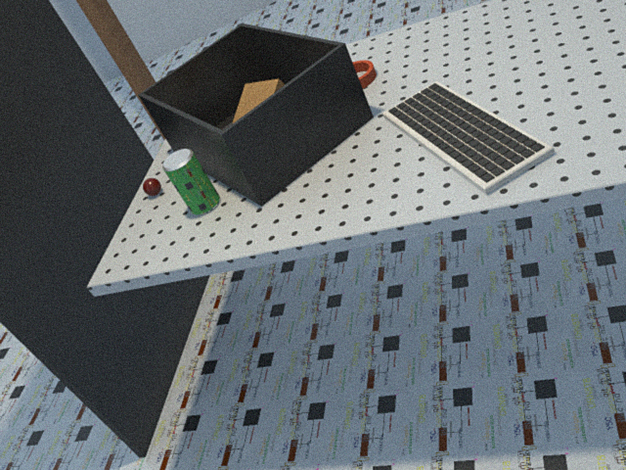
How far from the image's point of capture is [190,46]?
3940 mm

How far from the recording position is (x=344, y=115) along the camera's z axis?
1.299 m

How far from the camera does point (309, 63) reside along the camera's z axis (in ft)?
4.548

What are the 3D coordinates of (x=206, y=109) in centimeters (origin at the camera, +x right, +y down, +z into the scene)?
(-25.0, -29.6, 155.6)

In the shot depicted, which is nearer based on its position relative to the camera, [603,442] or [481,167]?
[481,167]

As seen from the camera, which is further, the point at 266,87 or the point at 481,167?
the point at 266,87

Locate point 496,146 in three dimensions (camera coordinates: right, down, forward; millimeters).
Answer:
(303, -146, 1092)

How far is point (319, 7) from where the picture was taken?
3603 mm

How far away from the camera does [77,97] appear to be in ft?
5.691

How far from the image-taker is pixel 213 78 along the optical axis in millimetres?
1539

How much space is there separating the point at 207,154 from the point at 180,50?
285.9 centimetres

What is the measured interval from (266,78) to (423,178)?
0.640 meters

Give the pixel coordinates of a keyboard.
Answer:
[468, 136]

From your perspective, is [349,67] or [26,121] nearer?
[349,67]

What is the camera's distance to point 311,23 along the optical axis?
3471 mm

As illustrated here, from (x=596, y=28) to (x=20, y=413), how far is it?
6.228 feet

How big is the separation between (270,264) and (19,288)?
2.768ft

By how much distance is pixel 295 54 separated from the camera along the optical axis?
1.409m
